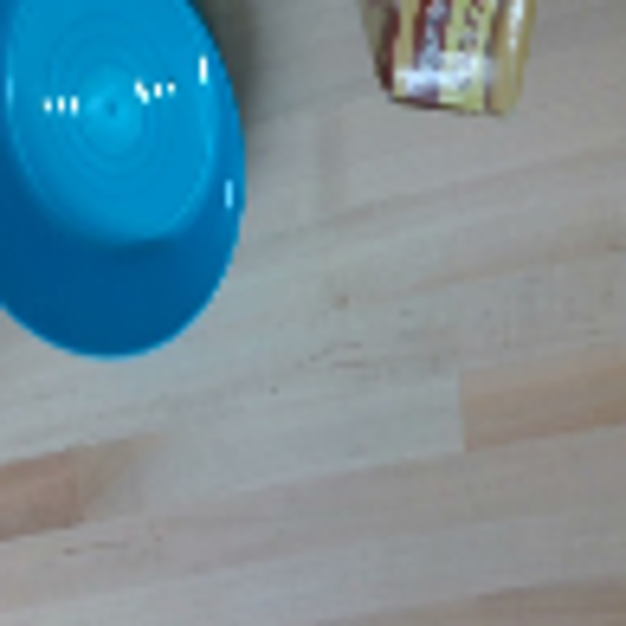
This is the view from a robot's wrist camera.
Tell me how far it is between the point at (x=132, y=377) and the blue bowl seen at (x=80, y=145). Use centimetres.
Around 9.8 centimetres

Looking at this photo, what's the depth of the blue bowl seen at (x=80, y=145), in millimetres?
Around 406 millimetres

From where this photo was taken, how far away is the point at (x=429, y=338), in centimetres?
Around 41.8 centimetres

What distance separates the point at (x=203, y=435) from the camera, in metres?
Around 0.444 metres

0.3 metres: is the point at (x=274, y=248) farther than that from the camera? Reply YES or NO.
YES

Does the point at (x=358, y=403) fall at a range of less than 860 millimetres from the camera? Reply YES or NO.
YES

